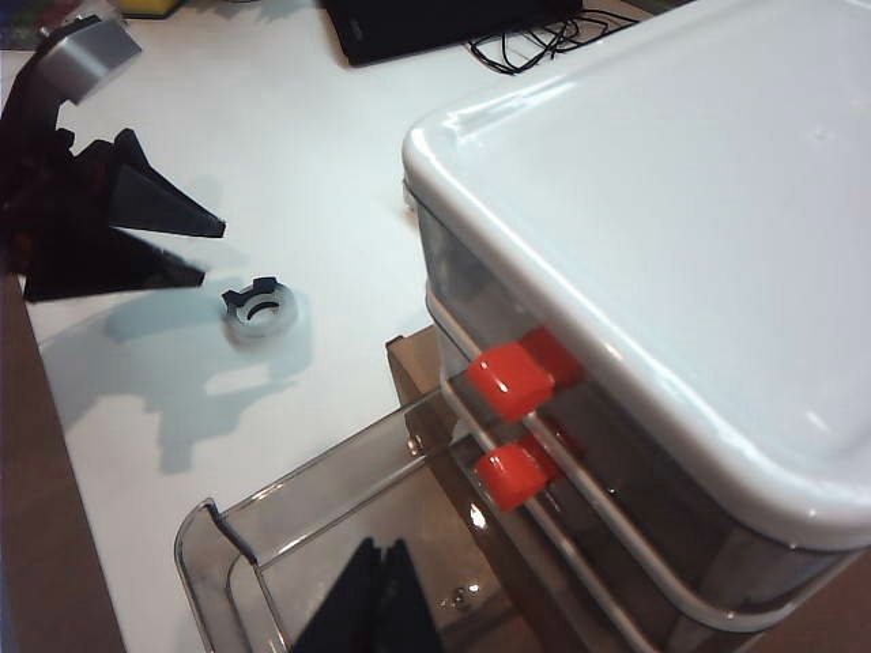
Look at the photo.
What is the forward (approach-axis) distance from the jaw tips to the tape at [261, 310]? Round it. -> 33 cm
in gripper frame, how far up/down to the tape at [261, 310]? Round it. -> 15 cm down
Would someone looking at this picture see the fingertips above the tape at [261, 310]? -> no
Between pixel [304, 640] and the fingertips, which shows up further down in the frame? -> pixel [304, 640]
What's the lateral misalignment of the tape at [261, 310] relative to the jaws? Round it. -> 13 cm left
